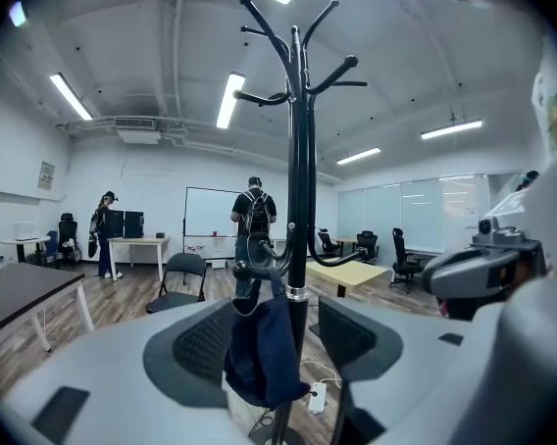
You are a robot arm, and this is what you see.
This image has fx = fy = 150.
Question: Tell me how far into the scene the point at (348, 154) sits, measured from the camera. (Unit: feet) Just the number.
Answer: 13.6

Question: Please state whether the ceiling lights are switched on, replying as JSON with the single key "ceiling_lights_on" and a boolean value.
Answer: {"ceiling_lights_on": true}

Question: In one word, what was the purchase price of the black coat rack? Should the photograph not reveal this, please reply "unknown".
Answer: Unknown

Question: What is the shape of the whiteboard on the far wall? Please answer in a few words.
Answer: Rectangular

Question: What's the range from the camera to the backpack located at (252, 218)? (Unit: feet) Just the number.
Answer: 5.4

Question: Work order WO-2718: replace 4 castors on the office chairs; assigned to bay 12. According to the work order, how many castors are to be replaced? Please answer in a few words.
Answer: 4 castors

